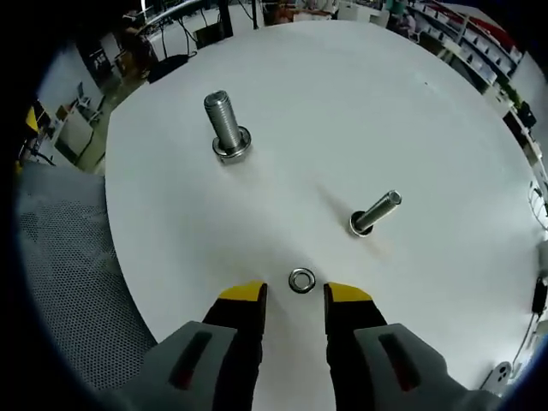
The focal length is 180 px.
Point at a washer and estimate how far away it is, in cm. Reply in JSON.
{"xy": [300, 280], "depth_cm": 12.7}
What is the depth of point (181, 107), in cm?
20.5
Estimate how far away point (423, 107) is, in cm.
20.7
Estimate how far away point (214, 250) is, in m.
0.135
